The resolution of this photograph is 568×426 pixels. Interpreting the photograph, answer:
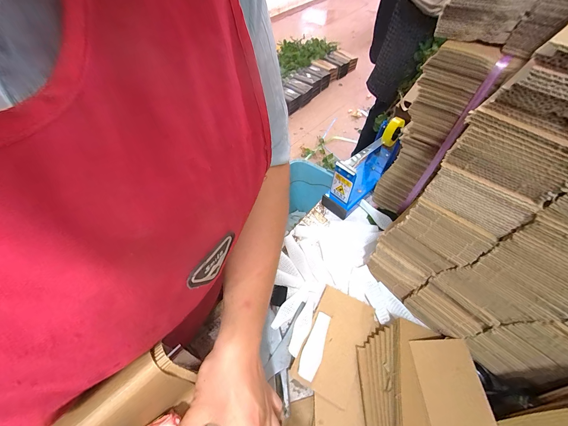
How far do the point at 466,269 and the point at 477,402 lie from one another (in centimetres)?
17.4

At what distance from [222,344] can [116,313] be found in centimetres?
14.8

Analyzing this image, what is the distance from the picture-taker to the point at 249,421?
0.719 feet

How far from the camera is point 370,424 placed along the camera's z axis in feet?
0.978

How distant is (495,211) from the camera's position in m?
0.225

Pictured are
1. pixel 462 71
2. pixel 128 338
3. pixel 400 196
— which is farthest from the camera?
pixel 400 196

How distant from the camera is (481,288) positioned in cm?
27.7

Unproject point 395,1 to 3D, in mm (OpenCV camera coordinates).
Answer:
(451, -860, 1025)

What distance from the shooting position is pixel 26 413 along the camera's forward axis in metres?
0.120

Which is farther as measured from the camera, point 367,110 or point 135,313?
point 367,110

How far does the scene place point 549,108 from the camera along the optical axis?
0.162m

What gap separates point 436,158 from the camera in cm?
37.5

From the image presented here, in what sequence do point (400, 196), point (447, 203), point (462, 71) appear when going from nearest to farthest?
point (447, 203)
point (462, 71)
point (400, 196)

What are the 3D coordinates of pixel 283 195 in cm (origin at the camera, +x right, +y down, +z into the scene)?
(0.0, -2.0, 29.4)

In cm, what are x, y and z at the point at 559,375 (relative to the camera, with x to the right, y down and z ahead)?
(29.6, 17.4, 26.9)

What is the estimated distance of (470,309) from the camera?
0.306 metres

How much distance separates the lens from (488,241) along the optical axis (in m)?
0.244

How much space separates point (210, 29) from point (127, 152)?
8.0 centimetres

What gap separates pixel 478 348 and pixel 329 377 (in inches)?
7.90

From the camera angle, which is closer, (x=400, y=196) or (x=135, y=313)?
(x=135, y=313)

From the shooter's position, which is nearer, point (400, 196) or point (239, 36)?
point (239, 36)

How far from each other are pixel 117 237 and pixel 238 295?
0.544 ft

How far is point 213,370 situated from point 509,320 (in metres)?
0.316
